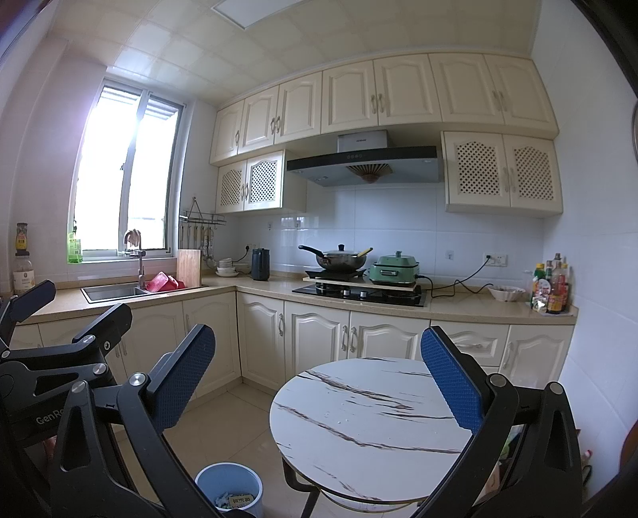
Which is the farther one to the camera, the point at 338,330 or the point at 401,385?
the point at 338,330

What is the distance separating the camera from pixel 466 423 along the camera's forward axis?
0.063 meters

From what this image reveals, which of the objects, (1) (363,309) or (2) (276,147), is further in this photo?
(2) (276,147)

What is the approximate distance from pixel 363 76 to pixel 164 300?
5.982ft

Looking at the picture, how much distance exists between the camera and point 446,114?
107.6cm

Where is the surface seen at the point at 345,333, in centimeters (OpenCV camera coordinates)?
(15.1, 40.0, 123.4)

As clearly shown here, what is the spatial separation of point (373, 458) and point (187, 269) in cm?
157.6

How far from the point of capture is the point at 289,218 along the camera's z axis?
6.795ft

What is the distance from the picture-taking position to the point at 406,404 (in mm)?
493

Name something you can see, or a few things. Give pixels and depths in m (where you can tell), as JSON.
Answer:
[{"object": "blue bin", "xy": [229, 488]}, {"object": "round marble table", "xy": [359, 418], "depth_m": 0.457}]

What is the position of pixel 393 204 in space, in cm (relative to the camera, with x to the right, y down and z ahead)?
(54.5, -36.6, 165.4)

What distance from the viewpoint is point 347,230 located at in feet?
5.977

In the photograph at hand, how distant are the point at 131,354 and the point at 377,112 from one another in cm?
190.6

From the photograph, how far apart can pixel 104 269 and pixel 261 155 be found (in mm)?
1459

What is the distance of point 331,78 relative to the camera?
140.6cm

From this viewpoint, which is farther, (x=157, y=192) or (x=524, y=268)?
(x=157, y=192)

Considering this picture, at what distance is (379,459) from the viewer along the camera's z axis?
0.326 meters

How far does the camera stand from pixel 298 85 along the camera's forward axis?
5.051 ft
